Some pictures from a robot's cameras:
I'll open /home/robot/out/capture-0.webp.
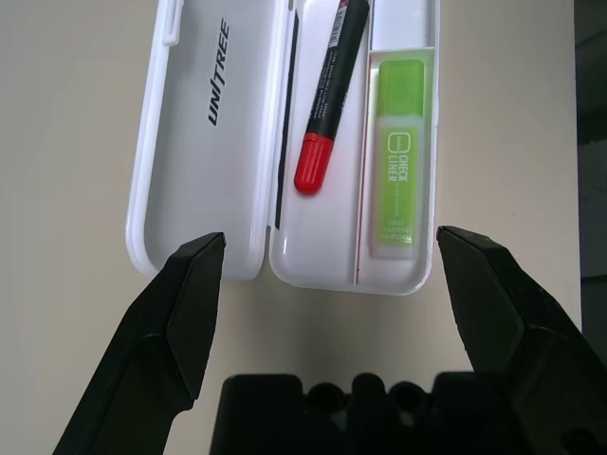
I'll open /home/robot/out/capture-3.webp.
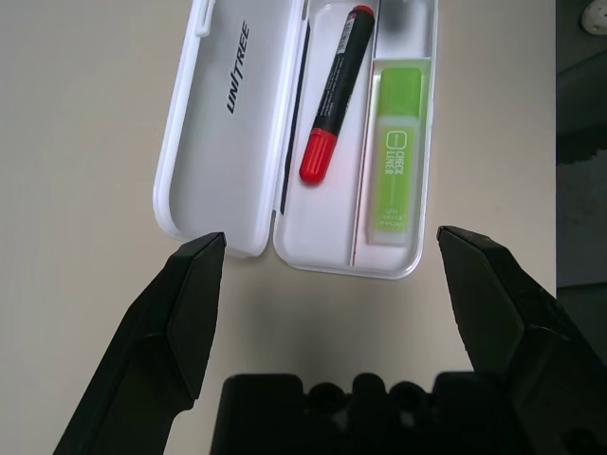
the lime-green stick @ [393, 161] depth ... 0.220 metres
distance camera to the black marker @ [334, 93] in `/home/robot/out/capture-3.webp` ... 0.235 metres
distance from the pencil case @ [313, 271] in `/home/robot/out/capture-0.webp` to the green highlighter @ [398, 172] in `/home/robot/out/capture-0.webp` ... 0.071 metres
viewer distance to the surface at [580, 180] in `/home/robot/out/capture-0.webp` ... 0.193 metres
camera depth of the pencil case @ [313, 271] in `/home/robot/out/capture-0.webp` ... 0.208 metres
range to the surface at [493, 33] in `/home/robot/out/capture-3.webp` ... 0.242 metres
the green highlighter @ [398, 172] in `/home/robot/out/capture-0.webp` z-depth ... 0.199 metres
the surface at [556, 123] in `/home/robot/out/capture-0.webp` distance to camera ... 0.199 metres
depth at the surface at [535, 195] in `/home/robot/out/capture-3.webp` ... 0.213 metres
